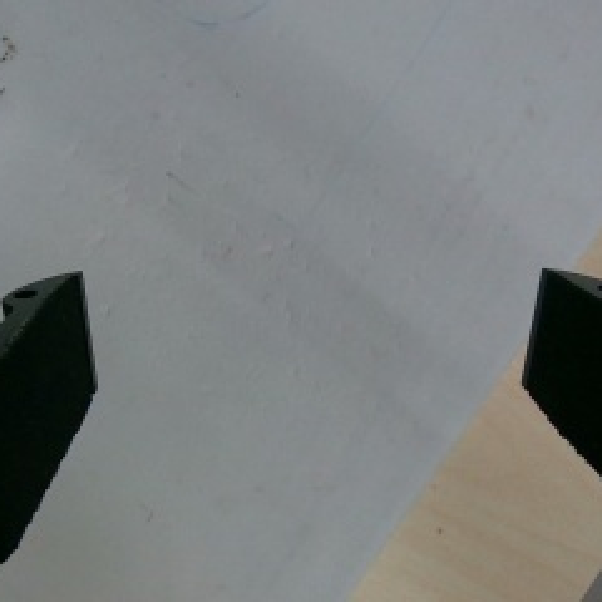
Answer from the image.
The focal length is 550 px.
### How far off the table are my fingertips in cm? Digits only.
14.4

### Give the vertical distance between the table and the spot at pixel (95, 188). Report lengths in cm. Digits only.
0.0

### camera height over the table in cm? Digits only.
25.5

